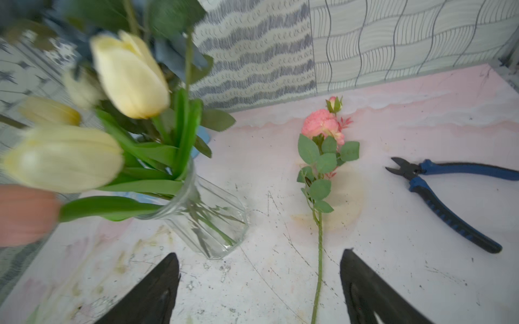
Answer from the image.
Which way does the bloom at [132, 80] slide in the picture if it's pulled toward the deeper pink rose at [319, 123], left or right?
right
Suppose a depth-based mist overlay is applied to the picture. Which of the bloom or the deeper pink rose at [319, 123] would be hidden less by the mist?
the bloom
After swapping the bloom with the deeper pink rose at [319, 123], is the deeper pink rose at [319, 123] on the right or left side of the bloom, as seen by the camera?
left
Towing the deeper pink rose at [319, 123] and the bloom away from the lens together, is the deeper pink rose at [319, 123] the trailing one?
no
